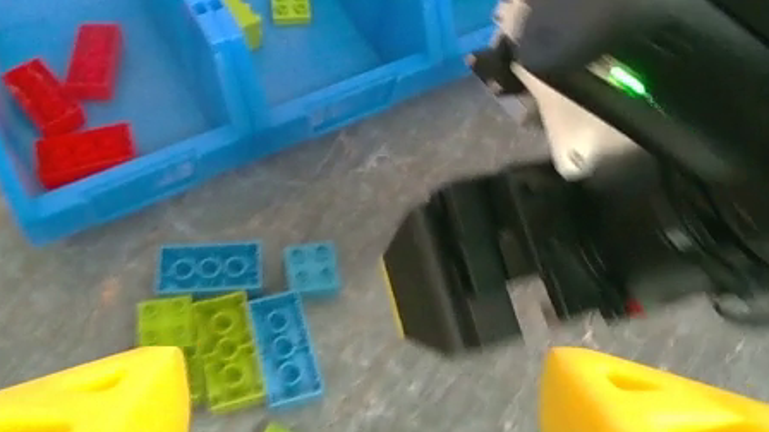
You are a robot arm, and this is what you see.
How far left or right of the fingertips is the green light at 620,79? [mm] Right by 62 millimetres
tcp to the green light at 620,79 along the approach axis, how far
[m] 0.085 metres
